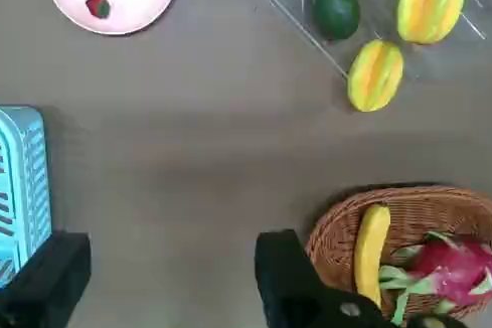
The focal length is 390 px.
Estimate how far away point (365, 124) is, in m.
0.644
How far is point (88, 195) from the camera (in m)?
0.654
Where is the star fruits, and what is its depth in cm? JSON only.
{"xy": [374, 75], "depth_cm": 53.8}
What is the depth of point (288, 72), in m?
0.624
